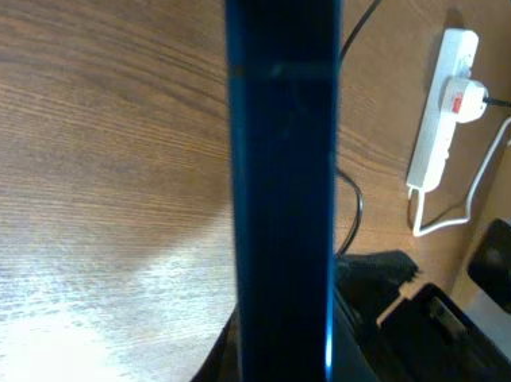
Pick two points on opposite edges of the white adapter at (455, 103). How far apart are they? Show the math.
Actual size ≈ 20.3 cm
Edges: (434, 188), (474, 34)
Size in the image = √((474 − 434)² + (188 − 34)²) = 159 px
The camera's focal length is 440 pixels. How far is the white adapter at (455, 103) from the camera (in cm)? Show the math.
Distance = focal length × actual size / size in the image = 440 × 20.3 / 159 = 56.2 cm
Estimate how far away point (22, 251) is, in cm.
23.1
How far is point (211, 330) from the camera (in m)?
0.37
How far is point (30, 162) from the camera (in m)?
0.22
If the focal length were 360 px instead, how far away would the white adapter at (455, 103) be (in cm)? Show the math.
Distance = focal length × actual size / size in the image = 360 × 20.3 / 159 = 46.0 cm
